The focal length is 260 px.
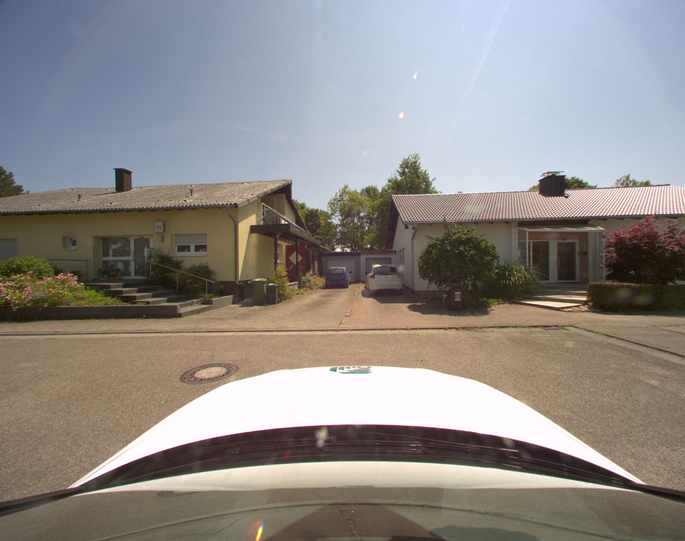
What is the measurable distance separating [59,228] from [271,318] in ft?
40.3

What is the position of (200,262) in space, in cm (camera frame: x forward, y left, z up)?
(1135, 652, 30)

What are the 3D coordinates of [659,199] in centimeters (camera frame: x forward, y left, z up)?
(1362, -1657, 364)

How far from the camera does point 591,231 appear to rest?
10.5m

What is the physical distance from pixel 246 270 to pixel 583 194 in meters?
20.0

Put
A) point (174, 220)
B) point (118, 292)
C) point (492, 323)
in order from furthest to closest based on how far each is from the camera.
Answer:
1. point (174, 220)
2. point (118, 292)
3. point (492, 323)

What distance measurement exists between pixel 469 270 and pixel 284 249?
12066mm

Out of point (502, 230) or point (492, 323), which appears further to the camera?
point (502, 230)

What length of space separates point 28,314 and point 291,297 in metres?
8.32

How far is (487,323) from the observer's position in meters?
6.87

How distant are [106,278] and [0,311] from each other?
4228 mm

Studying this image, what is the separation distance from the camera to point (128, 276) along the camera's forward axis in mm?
12030

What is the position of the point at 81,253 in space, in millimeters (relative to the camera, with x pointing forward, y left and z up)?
(11864, 12288, 719)

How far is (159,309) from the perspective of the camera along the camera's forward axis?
7.93 metres

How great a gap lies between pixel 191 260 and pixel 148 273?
1.63 meters

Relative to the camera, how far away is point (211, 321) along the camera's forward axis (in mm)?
7423

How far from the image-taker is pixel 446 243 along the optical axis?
9.35 meters

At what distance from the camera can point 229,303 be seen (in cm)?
1060

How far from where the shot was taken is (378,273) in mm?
12880

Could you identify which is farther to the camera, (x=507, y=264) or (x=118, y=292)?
(x=507, y=264)

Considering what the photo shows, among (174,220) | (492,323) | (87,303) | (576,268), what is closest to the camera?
(492,323)

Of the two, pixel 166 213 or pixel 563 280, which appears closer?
pixel 166 213

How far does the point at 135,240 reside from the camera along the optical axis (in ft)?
39.4
